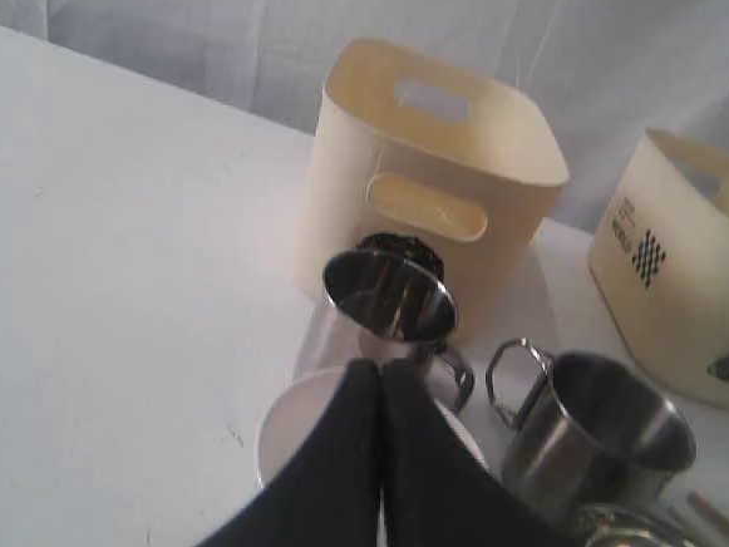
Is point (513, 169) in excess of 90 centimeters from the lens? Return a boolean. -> False
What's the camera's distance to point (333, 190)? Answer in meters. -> Around 0.406 meters.
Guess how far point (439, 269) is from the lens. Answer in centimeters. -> Around 41.6 centimeters.
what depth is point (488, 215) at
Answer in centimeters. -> Around 38.9 centimeters.
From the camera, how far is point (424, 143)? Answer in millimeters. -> Around 599 millimeters.
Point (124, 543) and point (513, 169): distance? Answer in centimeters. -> Around 41.3 centimeters.
